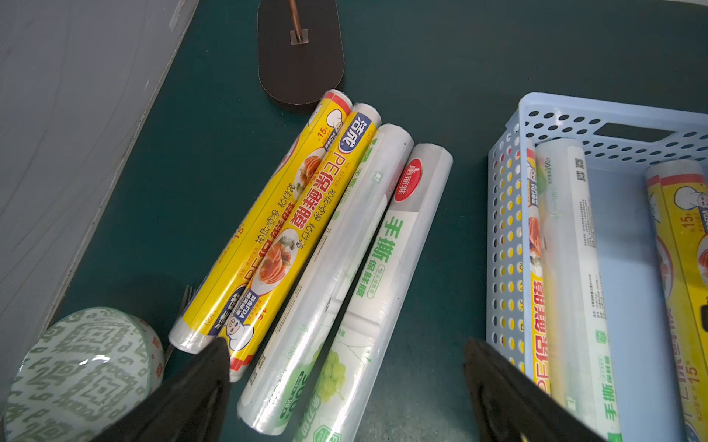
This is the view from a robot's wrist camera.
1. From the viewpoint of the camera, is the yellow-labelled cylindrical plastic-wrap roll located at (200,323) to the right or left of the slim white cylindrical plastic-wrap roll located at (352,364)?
Left.
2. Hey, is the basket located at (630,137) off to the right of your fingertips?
Yes.
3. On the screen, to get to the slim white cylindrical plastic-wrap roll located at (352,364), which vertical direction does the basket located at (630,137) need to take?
Down.
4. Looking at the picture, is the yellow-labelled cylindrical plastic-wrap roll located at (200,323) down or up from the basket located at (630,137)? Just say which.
Down.
